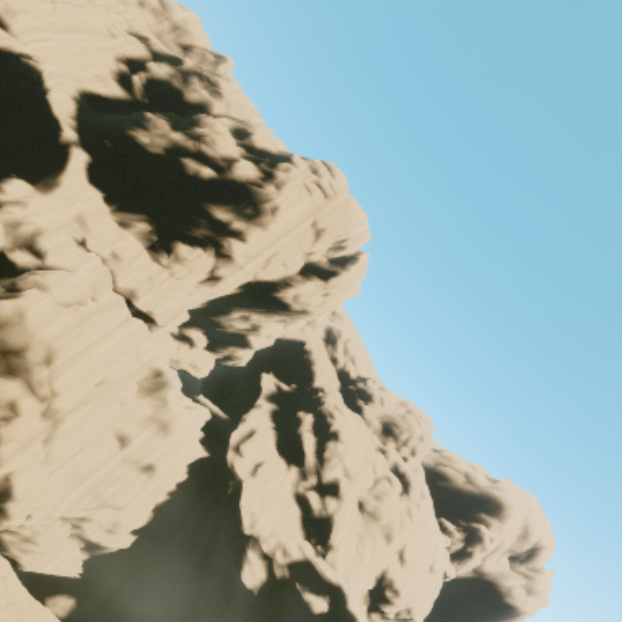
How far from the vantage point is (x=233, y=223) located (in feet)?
120

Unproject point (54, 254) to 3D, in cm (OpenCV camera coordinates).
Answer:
(-1380, -285, 2868)

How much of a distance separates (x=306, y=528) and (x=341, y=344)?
97.3 ft

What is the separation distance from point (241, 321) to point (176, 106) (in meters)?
17.7

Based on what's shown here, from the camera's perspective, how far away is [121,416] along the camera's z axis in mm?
31872

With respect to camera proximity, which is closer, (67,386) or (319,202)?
(67,386)

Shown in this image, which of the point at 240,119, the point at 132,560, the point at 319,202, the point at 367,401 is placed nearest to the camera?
the point at 132,560

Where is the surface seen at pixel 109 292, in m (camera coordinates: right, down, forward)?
(-11.31, -0.90, 29.67)

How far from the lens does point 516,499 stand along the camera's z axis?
67904mm

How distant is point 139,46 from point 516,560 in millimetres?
76839

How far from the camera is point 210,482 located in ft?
127

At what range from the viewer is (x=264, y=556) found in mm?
35499

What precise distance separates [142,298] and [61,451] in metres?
10.1

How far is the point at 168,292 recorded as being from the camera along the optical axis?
34271 millimetres

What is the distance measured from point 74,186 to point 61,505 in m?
19.0

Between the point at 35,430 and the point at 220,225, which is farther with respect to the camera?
the point at 220,225

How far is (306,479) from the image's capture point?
44.0 meters

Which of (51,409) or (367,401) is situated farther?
(367,401)

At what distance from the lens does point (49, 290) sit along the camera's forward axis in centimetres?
2702

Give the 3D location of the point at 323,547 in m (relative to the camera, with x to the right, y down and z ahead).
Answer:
(0.95, 18.52, 38.46)

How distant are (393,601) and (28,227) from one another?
40255 mm

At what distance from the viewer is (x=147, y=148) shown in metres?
35.3

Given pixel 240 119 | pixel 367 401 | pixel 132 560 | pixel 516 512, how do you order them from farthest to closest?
1. pixel 516 512
2. pixel 367 401
3. pixel 240 119
4. pixel 132 560
